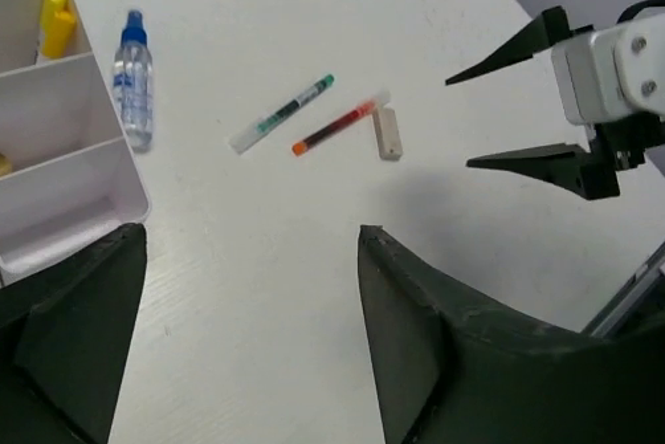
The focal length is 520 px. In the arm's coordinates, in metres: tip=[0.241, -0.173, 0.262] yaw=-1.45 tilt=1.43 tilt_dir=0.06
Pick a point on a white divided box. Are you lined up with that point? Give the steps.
White divided box: pixel (68, 214)
Where the gripper would land if lowered vertically: (130, 376)
Gap right in the picture ~ -0.061 m
Gap up in the picture ~ 0.108 m
Picture right, in the arm's axes = (cos(yaw), sin(yaw)) = (cos(-1.45), sin(-1.45)) = (0.121, -0.993)
Picture up, in the arm's axes = (-sin(yaw), cos(yaw)) = (0.993, 0.121)
Move = gap right * picture right + gap up * picture up = -0.061 * (0.121, -0.993) + 0.108 * (0.993, 0.121) = (0.100, 0.074) m
Target = tip + move = (0.241, -0.173) + (0.100, 0.074) = (0.341, -0.099) m
Length of the move = sqrt(0.100**2 + 0.074**2) = 0.124 m
Lined up (within 0.02 m)? 0.124 >= 0.02, so no
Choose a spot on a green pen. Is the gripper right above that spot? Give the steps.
Green pen: pixel (281, 113)
Where the gripper would land if lowered vertically: (130, 376)
Gap right in the picture ~ 0.104 m
Gap up in the picture ~ 0.238 m
Picture right, in the arm's axes = (cos(yaw), sin(yaw)) = (cos(-1.45), sin(-1.45)) = (0.121, -0.993)
Picture up, in the arm's axes = (-sin(yaw), cos(yaw)) = (0.993, 0.121)
Move = gap right * picture right + gap up * picture up = 0.104 * (0.121, -0.993) + 0.238 * (0.993, 0.121) = (0.249, -0.074) m
Target = tip + move = (0.241, -0.173) + (0.249, -0.074) = (0.490, -0.247) m
Length of the move = sqrt(0.249**2 + (-0.074)**2) = 0.260 m
Lined up (within 0.02 m)? 0.260 >= 0.02, so no
